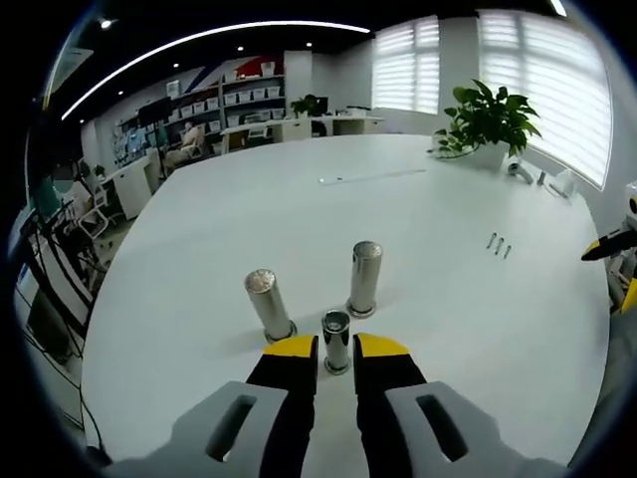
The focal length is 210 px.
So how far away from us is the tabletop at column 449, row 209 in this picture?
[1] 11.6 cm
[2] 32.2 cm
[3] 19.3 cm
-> 2
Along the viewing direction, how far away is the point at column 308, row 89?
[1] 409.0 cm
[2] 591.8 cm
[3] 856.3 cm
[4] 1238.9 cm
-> 1
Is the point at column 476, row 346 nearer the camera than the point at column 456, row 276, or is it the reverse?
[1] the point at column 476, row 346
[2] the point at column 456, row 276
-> 1
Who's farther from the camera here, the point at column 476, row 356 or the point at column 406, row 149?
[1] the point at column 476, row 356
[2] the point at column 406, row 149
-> 2
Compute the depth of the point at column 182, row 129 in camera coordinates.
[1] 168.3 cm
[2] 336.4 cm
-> 2
